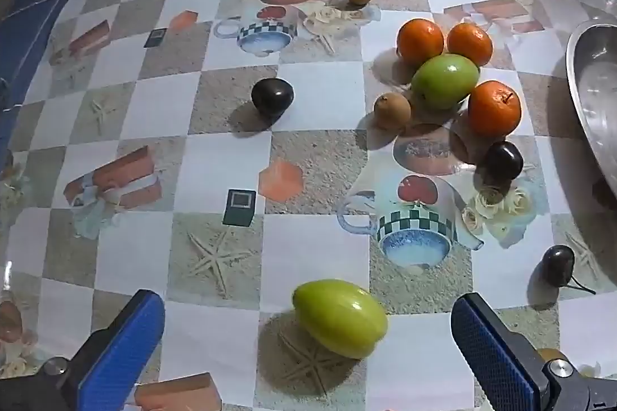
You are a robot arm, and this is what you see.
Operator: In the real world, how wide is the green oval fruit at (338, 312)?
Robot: Close to 0.036m.
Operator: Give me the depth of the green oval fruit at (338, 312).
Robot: The green oval fruit at (338, 312) sits about 0.167m away.
